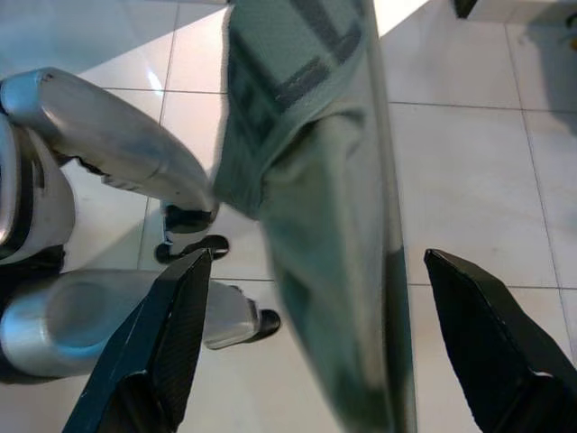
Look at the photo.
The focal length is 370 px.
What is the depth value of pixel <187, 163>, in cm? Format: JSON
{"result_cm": 50.9}
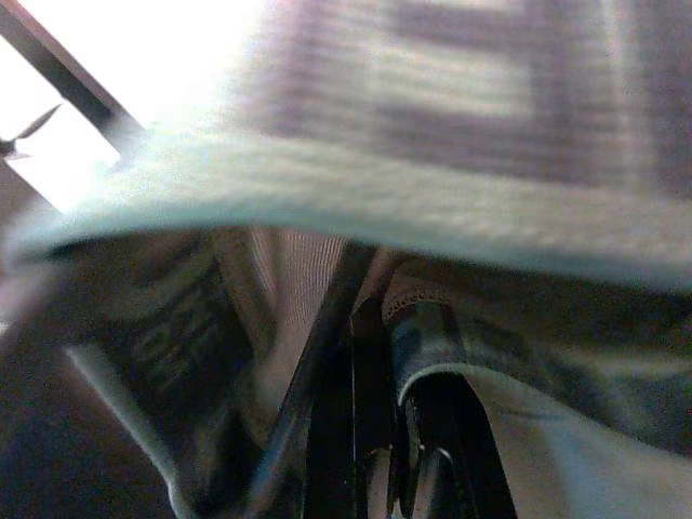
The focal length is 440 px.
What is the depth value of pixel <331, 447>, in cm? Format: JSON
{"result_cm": 6.4}
